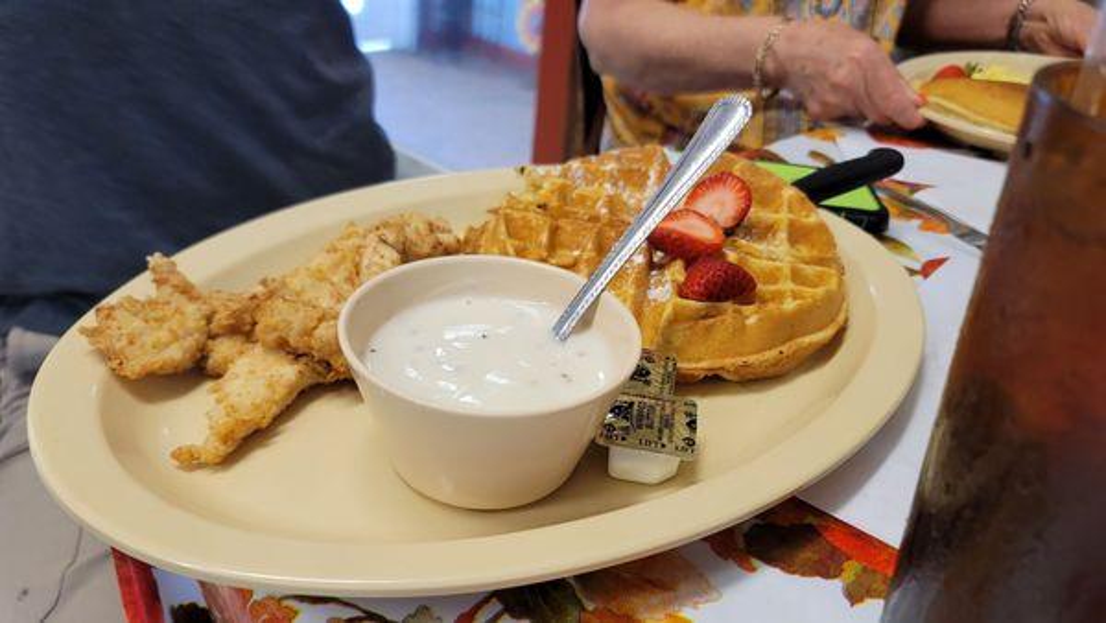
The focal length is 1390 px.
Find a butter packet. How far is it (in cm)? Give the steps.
Position in the image: (651, 426)
Edge pixels: (603, 423), (695, 428)
Apparent span = √((695 - 603)² + (428 - 423)²) = 92 px
Actual span ≈ 3.2 cm
Distance from the camera = focal length · actual span / apparent span = 1390 · 3.2 / 92 = 48.3 cm
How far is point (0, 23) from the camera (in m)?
0.681
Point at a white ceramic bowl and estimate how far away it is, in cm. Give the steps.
Position in the image: (467, 434)
Edge pixels: (360, 290), (574, 463)
Apparent span = √((574 - 360)² + (463 - 290)²) = 275 px
Actual span ≈ 9.1 cm
Distance from the camera = focal length · actual span / apparent span = 1390 · 9.1 / 275 = 46.0 cm
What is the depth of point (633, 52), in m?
0.878
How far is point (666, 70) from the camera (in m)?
0.872
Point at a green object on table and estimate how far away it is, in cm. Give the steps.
Position in the image: (837, 201)
Edge pixels: (758, 161), (882, 209)
Apparent span = √((882 - 758)² + (209 - 161)²) = 133 px
Actual span ≈ 6.5 cm
Distance from the camera = focal length · actual span / apparent span = 1390 · 6.5 / 133 = 67.9 cm
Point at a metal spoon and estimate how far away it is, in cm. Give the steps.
Position in the image: (662, 201)
Edge pixels: (555, 336), (743, 98)
Apparent span = √((743 - 555)² + (336 - 98)²) = 303 px
Actual span ≈ 11.5 cm
Distance from the camera = focal length · actual span / apparent span = 1390 · 11.5 / 303 = 52.8 cm
